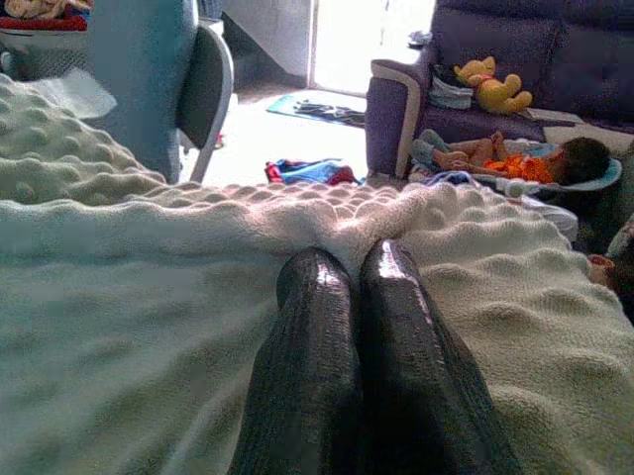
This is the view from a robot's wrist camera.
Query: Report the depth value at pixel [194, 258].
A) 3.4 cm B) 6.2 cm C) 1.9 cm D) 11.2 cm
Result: D)
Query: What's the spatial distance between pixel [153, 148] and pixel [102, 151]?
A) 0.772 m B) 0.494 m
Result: B)
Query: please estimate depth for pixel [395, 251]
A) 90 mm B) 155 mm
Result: A)
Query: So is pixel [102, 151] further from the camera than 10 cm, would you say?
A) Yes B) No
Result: A)
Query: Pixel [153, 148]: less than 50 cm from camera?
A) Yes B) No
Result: B)
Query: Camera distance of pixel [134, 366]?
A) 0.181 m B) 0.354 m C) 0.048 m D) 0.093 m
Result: D)
